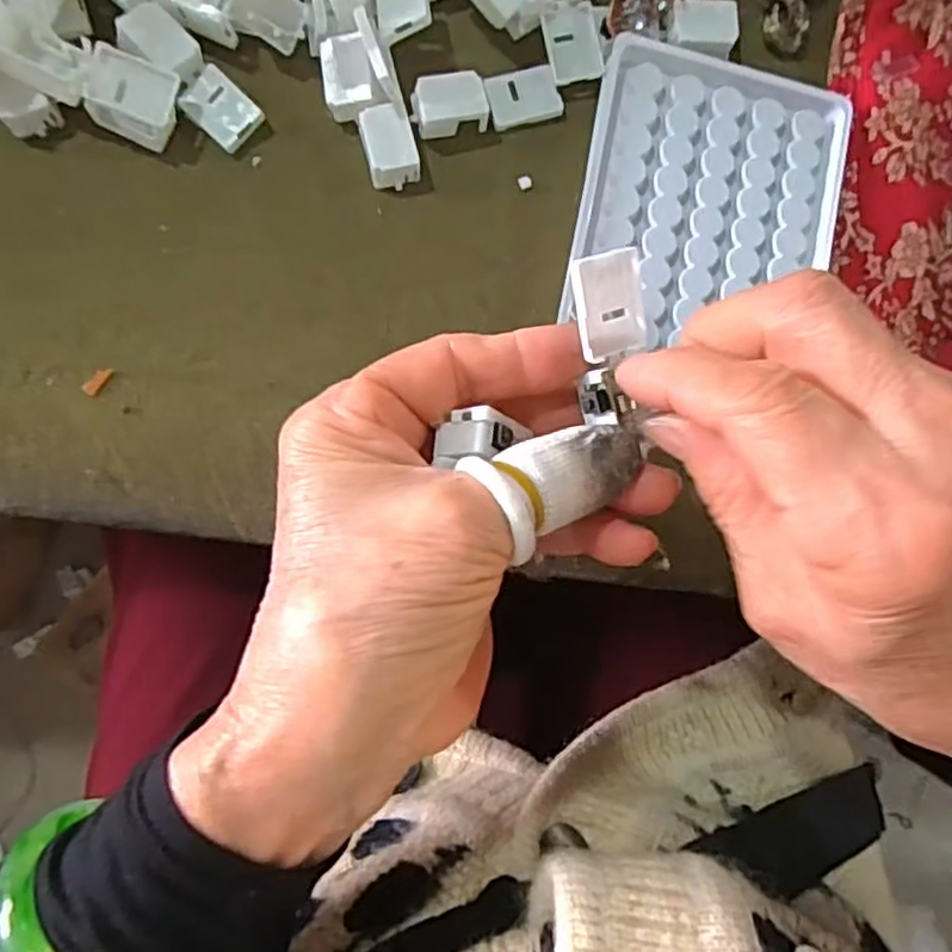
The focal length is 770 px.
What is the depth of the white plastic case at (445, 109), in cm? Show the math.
Opposite edges: (411, 105), (489, 105)
Actual span ≈ 2.9 cm
Apparent span = 489 − 411 = 78 px
Distance = focal length × actual span ÷ apparent span = 770 × 2.9 ÷ 78 = 28.6 cm
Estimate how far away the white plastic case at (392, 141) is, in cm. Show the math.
Opposite edges: (377, 104), (399, 191)
Actual span ≈ 3.2 cm
Apparent span = √((399 − 377)² + (191 − 104)²) = 90 px
Distance = focal length × actual span ÷ apparent span = 770 × 3.2 ÷ 90 = 27.4 cm
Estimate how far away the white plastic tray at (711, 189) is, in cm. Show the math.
Opposite edges: (702, 53), (650, 347)
Actual span ≈ 11.0 cm
Apparent span = √((702 − 650)² + (347 − 53)²) = 299 px
Distance = focal length × actual span ÷ apparent span = 770 × 11.0 ÷ 299 = 28.3 cm
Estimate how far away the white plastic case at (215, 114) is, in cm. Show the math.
Opposite edges: (192, 82), (250, 136)
Actual span ≈ 2.9 cm
Apparent span = √((250 − 192)² + (136 − 82)²) = 79 px
Distance = focal length × actual span ÷ apparent span = 770 × 2.9 ÷ 79 = 28.3 cm
